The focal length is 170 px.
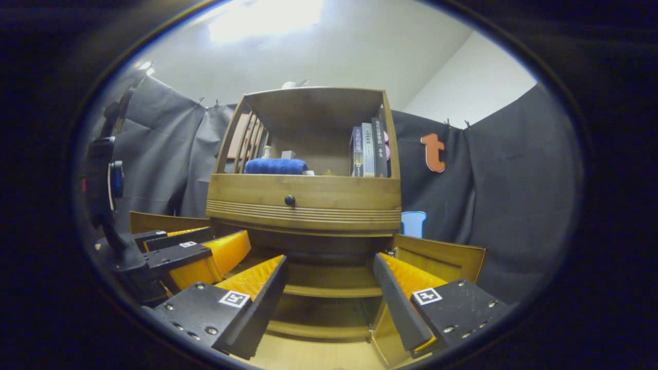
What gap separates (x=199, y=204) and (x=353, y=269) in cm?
122.4

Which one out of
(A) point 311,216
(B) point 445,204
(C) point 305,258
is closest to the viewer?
(A) point 311,216

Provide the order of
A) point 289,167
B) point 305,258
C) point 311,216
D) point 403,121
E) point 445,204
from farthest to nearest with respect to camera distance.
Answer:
point 403,121 > point 445,204 > point 305,258 > point 289,167 > point 311,216

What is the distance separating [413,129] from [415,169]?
0.416 meters

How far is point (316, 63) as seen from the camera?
4.613 ft

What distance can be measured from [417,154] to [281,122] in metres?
0.951

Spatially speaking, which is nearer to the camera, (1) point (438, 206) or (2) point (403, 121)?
(1) point (438, 206)

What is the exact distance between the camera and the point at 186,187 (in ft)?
3.082

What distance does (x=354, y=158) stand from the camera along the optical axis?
0.678 metres

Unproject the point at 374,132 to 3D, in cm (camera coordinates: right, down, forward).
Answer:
(19.9, -28.5, 67.5)

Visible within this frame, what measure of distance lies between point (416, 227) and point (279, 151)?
40.38 inches

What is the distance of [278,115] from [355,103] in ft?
1.527

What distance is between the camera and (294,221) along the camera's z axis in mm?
410

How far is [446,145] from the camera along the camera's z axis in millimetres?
1028

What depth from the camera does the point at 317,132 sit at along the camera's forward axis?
1064 mm

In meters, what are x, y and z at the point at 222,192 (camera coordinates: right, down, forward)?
(-0.333, 0.012, 0.440)

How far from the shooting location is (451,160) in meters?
0.976

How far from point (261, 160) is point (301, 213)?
0.279 metres

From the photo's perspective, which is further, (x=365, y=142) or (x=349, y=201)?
(x=365, y=142)

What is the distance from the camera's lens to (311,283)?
449 millimetres

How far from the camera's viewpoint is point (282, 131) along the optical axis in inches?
41.50

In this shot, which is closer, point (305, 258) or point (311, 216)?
point (311, 216)

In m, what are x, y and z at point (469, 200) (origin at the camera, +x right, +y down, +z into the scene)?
(0.971, 0.091, 0.843)
